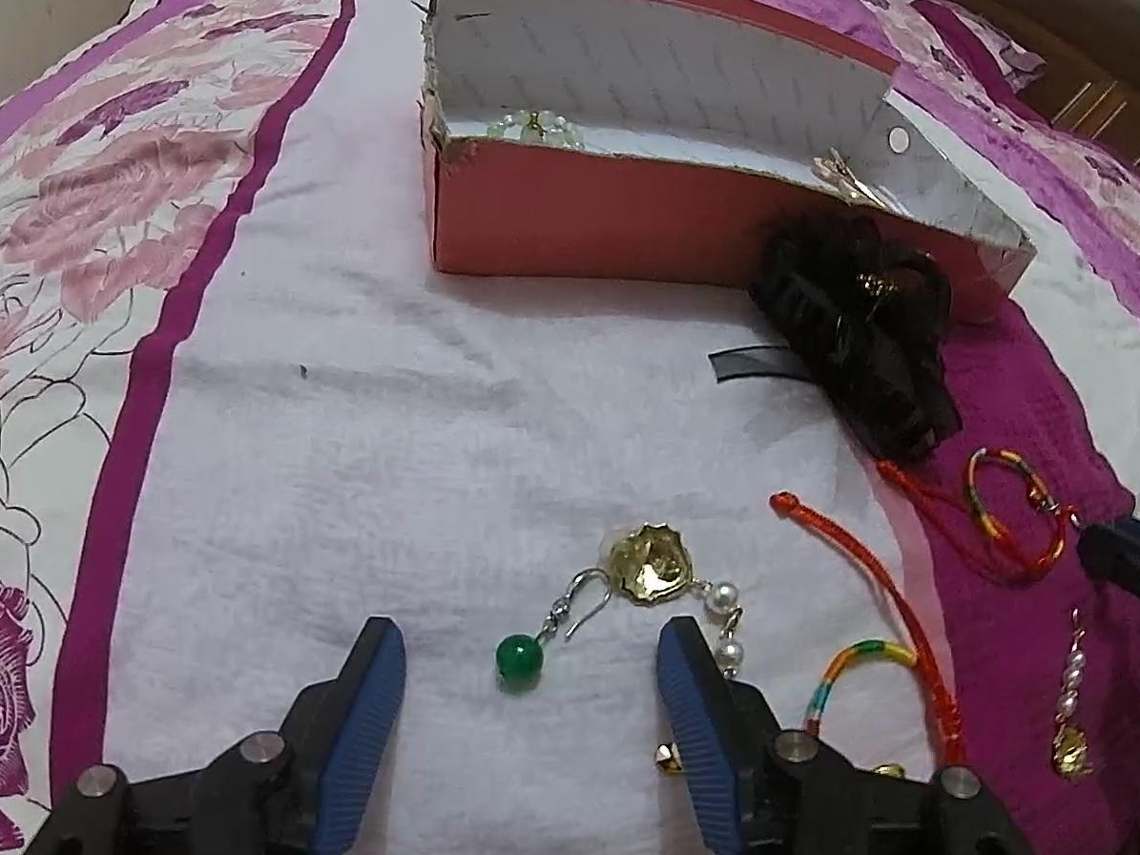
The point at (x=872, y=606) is 0 centimetres above the bed.
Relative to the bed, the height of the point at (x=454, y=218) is 2 centimetres.
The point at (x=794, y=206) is 4 centimetres above the bed.
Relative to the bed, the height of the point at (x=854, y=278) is 3 centimetres.
